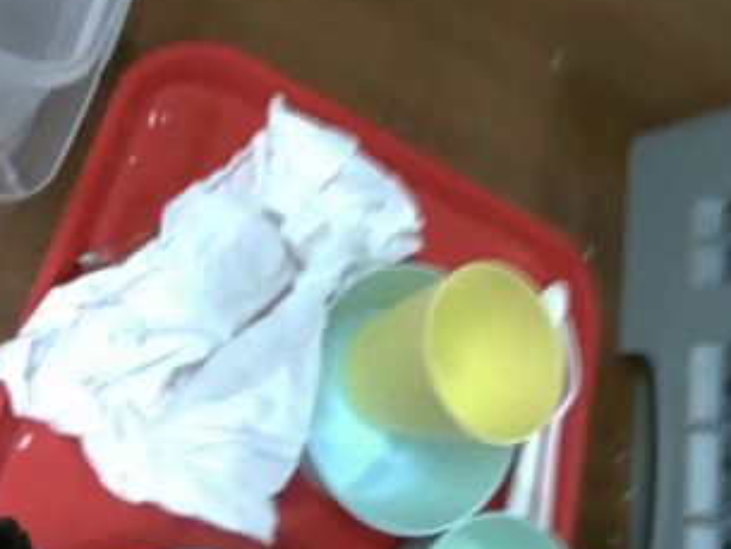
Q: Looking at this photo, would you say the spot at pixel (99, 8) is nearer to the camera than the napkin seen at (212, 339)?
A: Yes
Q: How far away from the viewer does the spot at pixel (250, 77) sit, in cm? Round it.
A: 38
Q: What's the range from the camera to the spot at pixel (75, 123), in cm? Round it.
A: 33
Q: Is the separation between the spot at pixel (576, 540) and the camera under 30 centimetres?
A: No
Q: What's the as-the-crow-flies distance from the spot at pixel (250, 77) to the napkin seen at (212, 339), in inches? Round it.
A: 5
